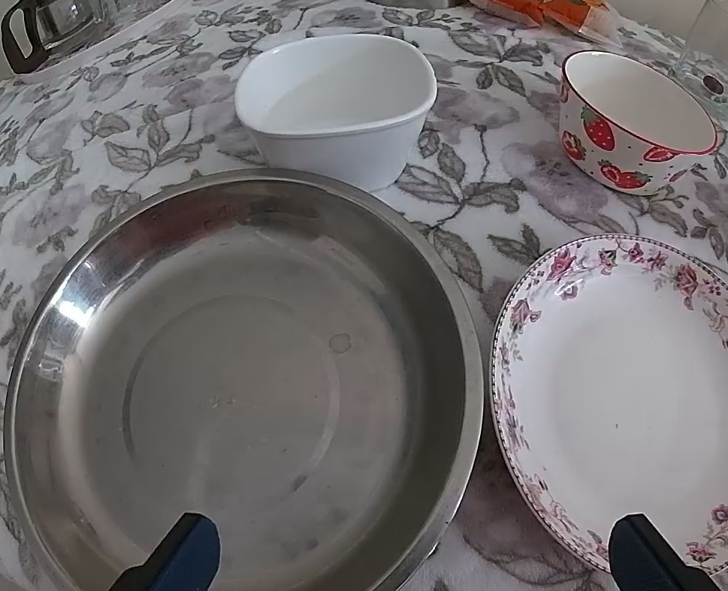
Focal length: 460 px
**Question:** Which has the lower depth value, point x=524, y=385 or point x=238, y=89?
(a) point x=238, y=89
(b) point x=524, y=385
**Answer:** (b) point x=524, y=385

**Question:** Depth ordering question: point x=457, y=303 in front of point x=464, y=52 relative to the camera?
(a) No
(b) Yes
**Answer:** (b) Yes

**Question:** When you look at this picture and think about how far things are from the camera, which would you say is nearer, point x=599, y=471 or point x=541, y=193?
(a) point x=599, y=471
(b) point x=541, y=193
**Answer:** (a) point x=599, y=471

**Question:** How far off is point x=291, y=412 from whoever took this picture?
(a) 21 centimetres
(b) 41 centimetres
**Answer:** (a) 21 centimetres

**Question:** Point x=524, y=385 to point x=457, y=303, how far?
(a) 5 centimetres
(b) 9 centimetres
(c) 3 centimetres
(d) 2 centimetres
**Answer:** (a) 5 centimetres

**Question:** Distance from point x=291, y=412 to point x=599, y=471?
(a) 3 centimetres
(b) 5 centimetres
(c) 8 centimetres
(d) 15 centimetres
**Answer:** (d) 15 centimetres

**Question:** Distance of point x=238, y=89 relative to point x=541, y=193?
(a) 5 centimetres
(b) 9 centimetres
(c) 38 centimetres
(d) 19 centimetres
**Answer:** (d) 19 centimetres

